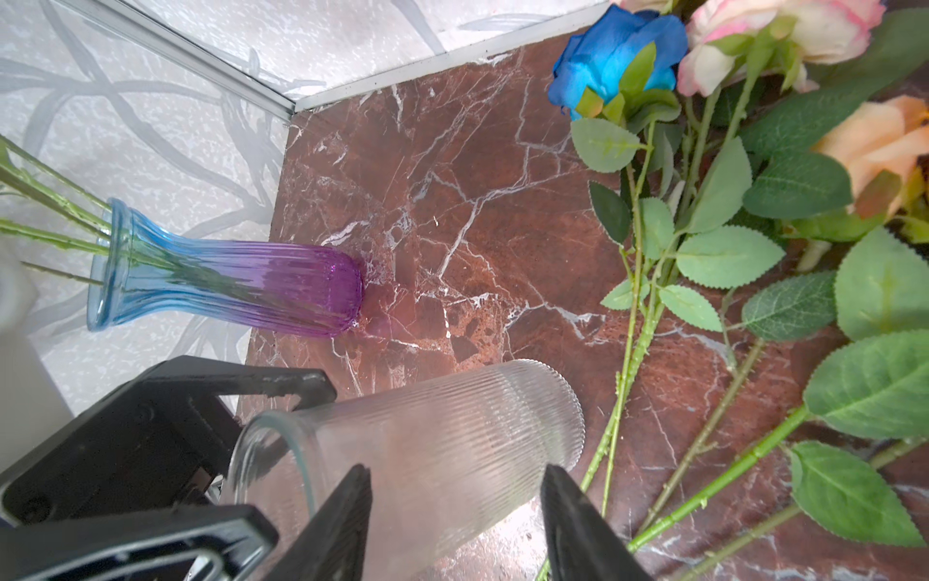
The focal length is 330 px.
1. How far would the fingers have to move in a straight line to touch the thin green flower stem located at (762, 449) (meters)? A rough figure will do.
Distance is 0.18 meters.
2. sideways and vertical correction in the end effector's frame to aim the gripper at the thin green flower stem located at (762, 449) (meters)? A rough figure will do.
It's 0.16 meters right and 0.06 meters down.
